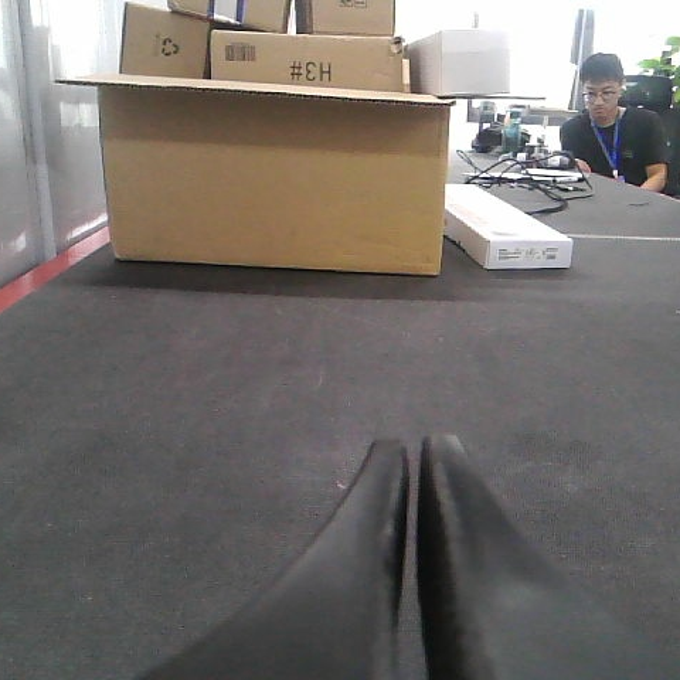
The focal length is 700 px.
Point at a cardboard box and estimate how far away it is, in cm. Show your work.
Location: (271, 176)
Edge pixels: (103, 166), (443, 184)
Size in pixels = √((443 - 103)² + (184 - 166)²) = 340 px
Real size ≈ 44.4 cm
Depth = focal length · real size / size in pixels = 700 · 44.4 / 340 = 91.4 cm
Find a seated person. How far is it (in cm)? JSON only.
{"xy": [611, 128], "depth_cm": 316.0}
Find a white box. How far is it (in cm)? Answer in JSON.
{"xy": [507, 241], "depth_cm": 104.8}
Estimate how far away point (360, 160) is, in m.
0.93
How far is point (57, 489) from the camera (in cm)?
44.4
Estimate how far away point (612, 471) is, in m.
0.50
